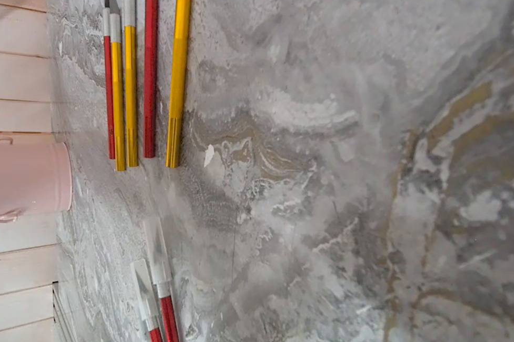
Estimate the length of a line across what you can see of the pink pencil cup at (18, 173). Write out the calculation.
Actual span ≈ 8.7 cm
Opposite edges: (17, 143), (20, 215)
Span in pixels = sqrt((20 - 17)^2 + (215 - 143)^2) = 72 px
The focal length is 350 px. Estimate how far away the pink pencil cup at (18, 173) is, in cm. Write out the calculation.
Distance from the camera = focal length * actual span / span in pixels = 350 * 8.7 / 72 = 42.3 cm
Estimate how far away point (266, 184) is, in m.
0.153
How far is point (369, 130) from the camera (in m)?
0.110
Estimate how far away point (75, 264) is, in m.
0.523
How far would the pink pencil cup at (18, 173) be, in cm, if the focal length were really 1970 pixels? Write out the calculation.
Distance from the camera = focal length * actual span / span in pixels = 1970 * 8.7 / 72 = 238.0 cm
